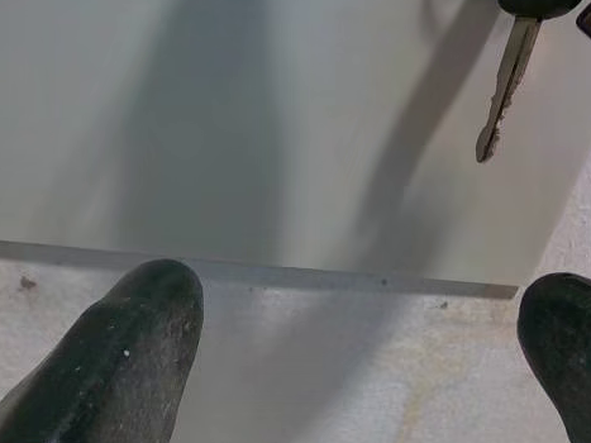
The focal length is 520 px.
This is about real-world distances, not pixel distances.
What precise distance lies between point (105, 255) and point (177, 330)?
0.113 metres

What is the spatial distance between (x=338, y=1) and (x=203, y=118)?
0.056 metres

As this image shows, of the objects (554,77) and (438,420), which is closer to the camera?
(554,77)

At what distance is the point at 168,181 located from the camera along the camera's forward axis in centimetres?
17.7

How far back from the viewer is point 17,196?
0.172 m

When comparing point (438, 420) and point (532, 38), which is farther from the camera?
point (438, 420)

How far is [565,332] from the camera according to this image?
8.2 cm

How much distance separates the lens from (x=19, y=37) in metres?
0.151

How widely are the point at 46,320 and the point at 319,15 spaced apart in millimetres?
148

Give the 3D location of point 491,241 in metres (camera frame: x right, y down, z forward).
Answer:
(0.083, 0.008, 0.212)

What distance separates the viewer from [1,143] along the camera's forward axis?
0.163 meters

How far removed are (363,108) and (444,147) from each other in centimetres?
3.6

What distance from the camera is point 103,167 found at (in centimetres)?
17.1

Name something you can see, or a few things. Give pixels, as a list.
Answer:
- key blade (501, 87)

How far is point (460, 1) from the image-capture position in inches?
6.50

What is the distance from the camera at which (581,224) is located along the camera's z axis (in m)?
0.219

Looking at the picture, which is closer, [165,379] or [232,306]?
[165,379]

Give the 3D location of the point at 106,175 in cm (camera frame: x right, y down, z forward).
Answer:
(-6.2, -1.5, 17.3)
